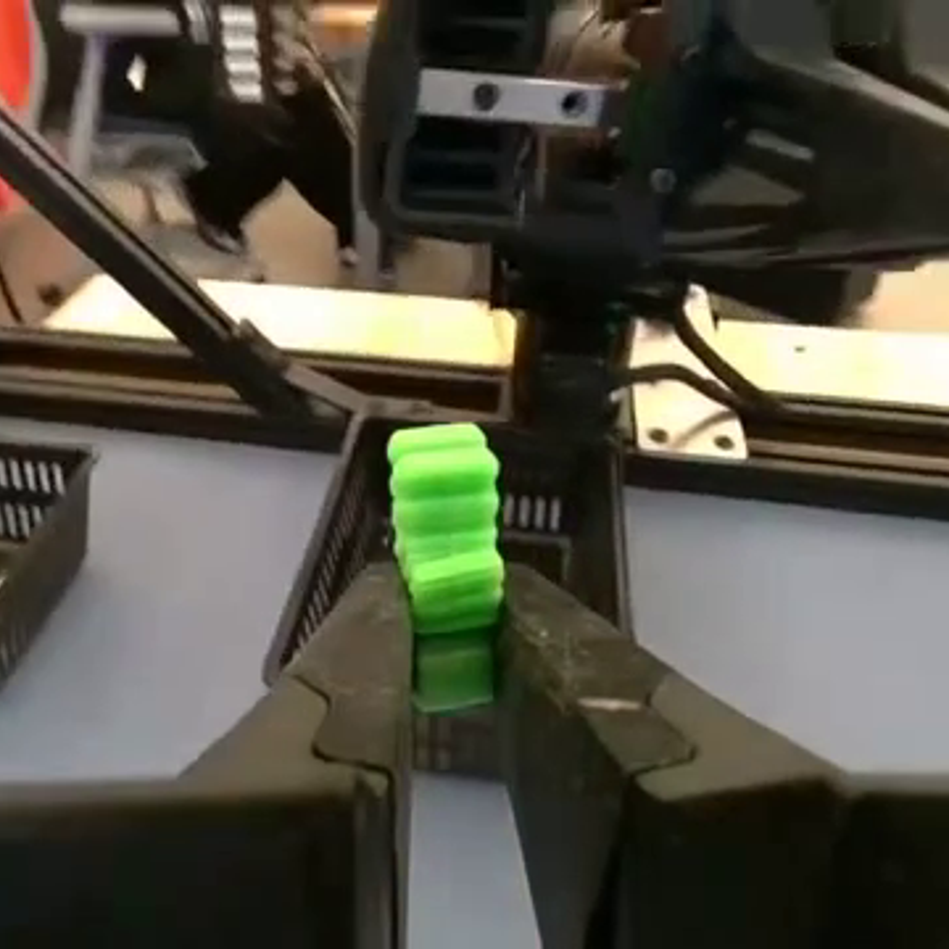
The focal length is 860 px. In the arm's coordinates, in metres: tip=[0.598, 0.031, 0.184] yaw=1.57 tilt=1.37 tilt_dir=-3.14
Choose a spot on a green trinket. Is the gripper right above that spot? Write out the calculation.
Green trinket: at (444, 539)
Spot straight below the gripper: (447, 619)
Offset right in the picture: about -0.002 m
Offset up in the picture: about -0.003 m
Picture right, in the arm's axes = (cos(yaw), sin(yaw)) = (cos(1.57), sin(1.57)) = (0.001, 1.000)
Picture up, in the arm's axes = (-sin(yaw), cos(yaw)) = (-1.000, 0.001)
Move = offset right * picture right + offset up * picture up = -0.002 * (0.001, 1.000) + (-0.003) * (-1.000, 0.001) = (0.003, -0.002) m
Goal = tip + move = (0.598, 0.031) + (0.003, -0.002) = (0.601, 0.029) m
Length of the move = sqrt(0.003^2 + (-0.002)^2) = 0.004 m
Lined up (within 0.02 m)? 0.004 < 0.02, so yes
